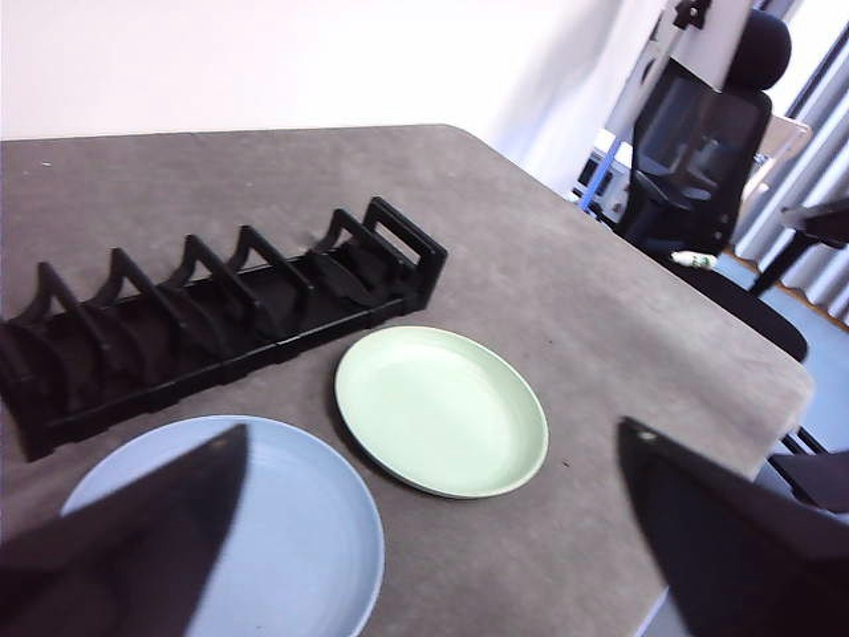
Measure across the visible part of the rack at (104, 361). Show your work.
True size ≈ 13.2 cm
Edges: (189, 235), (243, 376)
Size in the image = √((243 − 189)² + (376 − 235)²) = 151 px
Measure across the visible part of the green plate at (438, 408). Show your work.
True size ≈ 20.2 cm
Edges: (343, 356), (538, 467)
Size in the image = √((538 − 343)² + (467 − 356)²) = 224 px
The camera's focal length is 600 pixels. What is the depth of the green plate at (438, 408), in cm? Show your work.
Depth = focal length × true size ÷ size in the image = 600 × 20.2 ÷ 224 = 54.1 cm
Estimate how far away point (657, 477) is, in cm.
11.3
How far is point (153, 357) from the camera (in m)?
0.478
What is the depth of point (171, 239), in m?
0.633
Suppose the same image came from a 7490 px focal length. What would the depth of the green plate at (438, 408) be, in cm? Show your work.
Depth = focal length × true size ÷ size in the image = 7490 × 20.2 ÷ 224 = 675.4 cm
